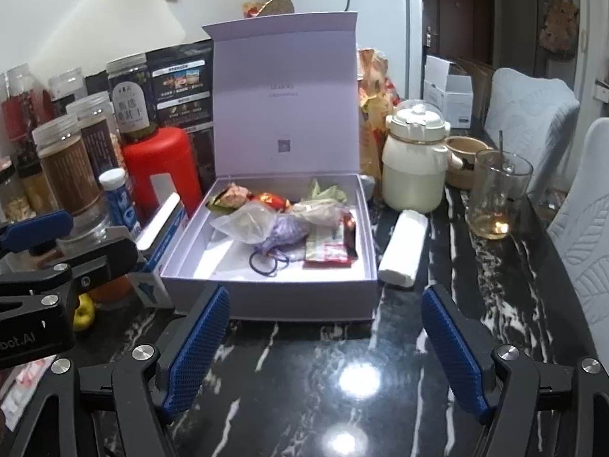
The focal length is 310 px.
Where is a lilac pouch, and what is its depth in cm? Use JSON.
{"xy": [284, 231], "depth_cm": 39.2}
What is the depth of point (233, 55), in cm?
43.5
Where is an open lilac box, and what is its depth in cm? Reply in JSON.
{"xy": [270, 297], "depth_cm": 29.2}
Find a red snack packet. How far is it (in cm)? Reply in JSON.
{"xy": [329, 247], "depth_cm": 39.1}
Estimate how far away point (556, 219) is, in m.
0.426
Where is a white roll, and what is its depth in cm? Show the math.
Pixel: (404, 247)
Opposite edges: (388, 244), (421, 252)
Apparent size = √((421 − 388)² + (252 − 244)²) = 34 px
Physical size ≈ 4.3 cm
Depth = focal length × physical size ÷ apparent size = 310 × 4.3 ÷ 34 = 39.2 cm
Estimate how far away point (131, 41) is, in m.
0.461
